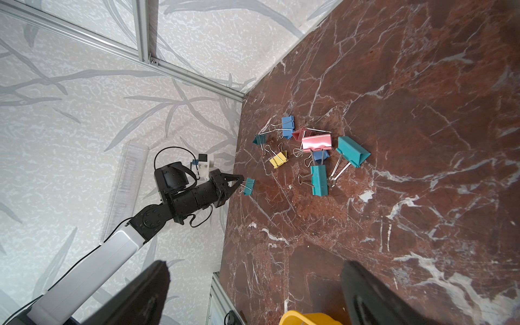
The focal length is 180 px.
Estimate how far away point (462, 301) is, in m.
0.174
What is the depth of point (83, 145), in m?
0.597
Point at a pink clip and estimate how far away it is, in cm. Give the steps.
Pixel: (318, 142)
Edges: (302, 144), (331, 141)
Size in pixels = √((331 - 302)² + (144 - 141)²) = 29 px
True size ≈ 5.1 cm
Depth = focal length · true size / size in pixels = 180 · 5.1 / 29 = 31.7 cm
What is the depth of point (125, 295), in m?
0.070
